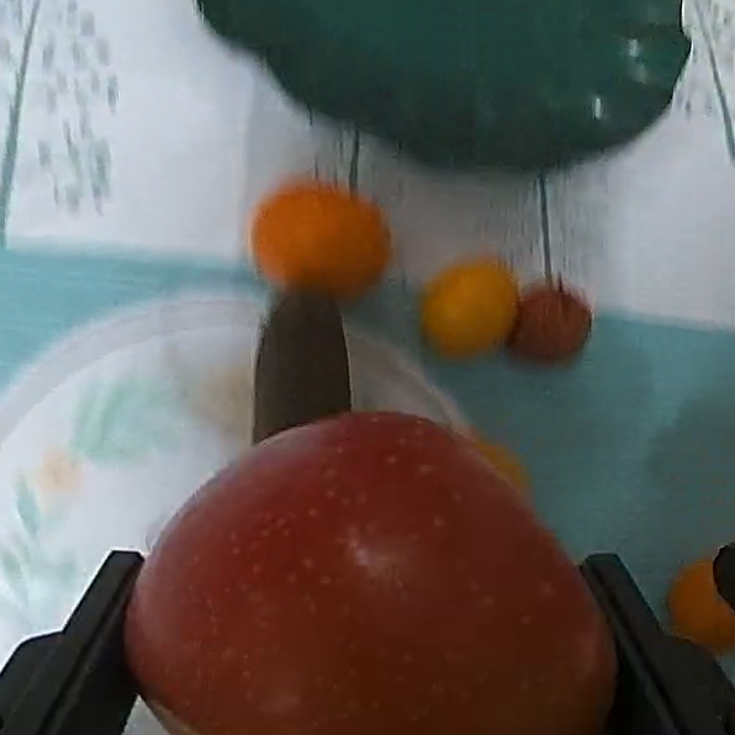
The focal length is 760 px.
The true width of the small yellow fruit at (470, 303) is 0.04 m.
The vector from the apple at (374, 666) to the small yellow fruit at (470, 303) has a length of 0.19 m.
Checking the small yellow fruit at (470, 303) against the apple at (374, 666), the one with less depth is the apple.
